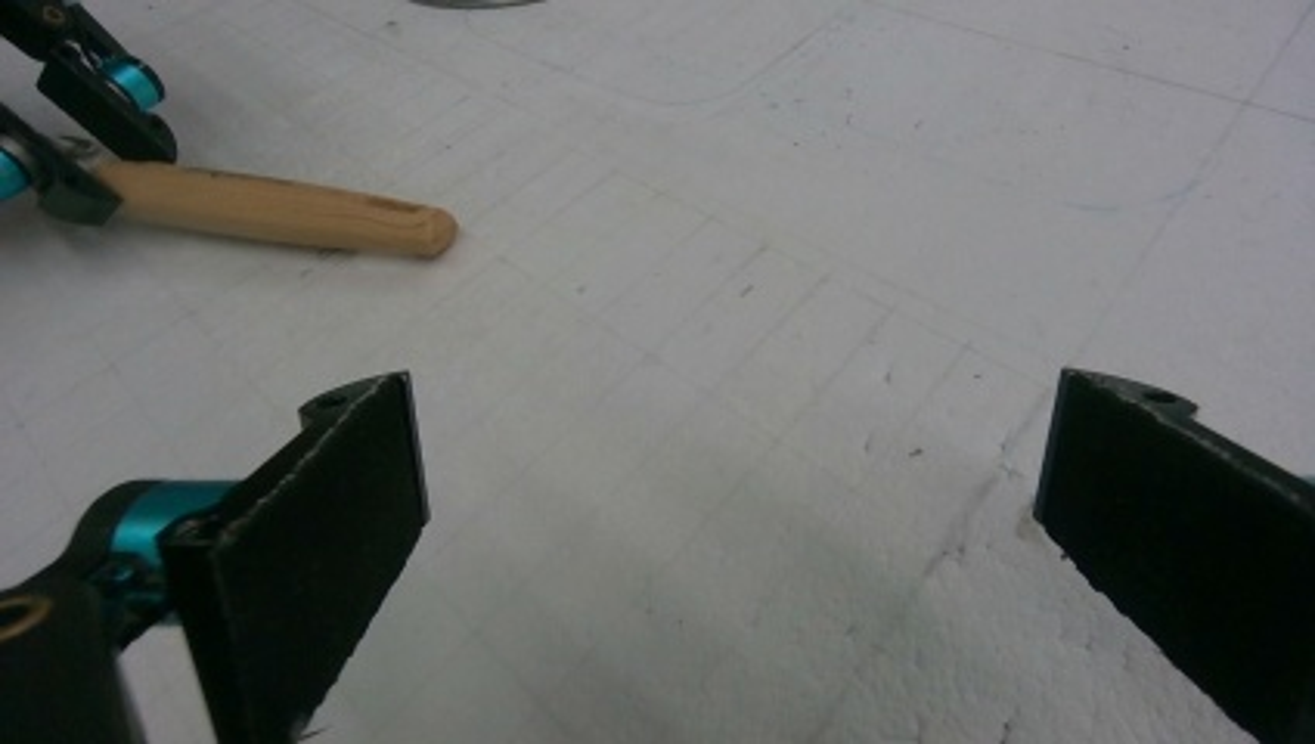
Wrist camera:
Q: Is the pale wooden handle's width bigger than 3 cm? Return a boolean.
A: False
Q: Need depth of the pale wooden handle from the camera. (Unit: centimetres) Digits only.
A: 19.2
